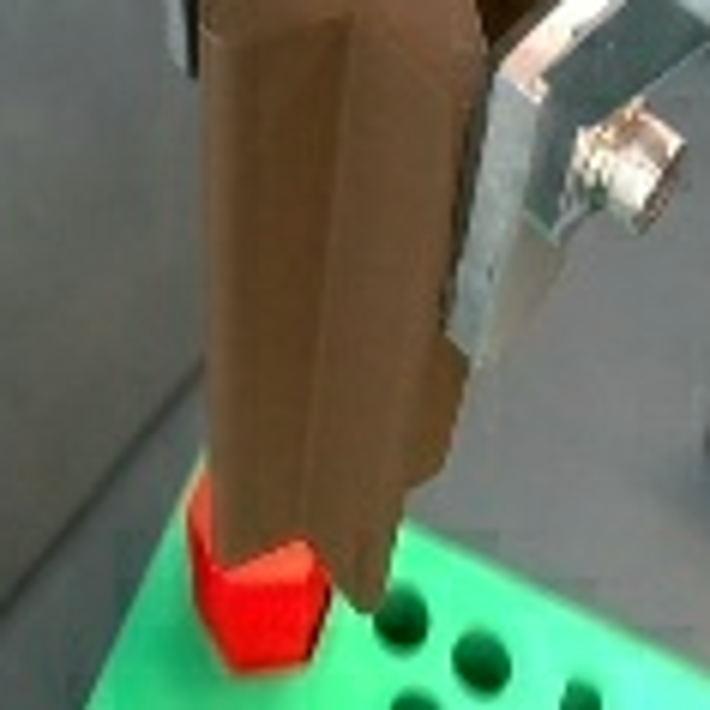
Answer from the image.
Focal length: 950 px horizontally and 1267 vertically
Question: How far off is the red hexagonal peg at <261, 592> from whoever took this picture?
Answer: 30.7 cm.

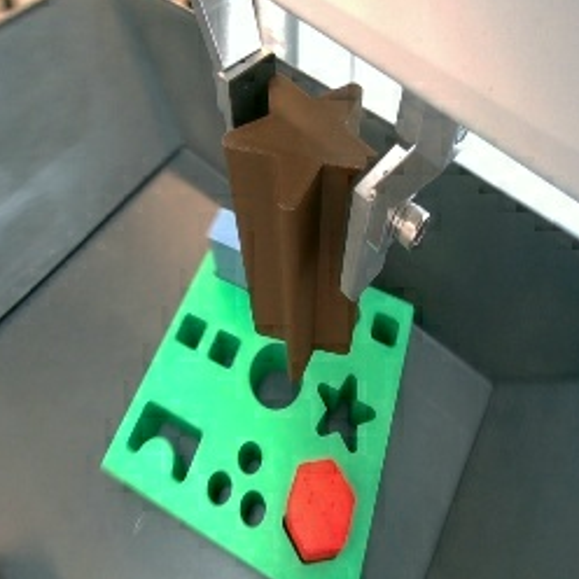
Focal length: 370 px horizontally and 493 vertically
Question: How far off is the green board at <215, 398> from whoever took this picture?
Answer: 34.5 cm.

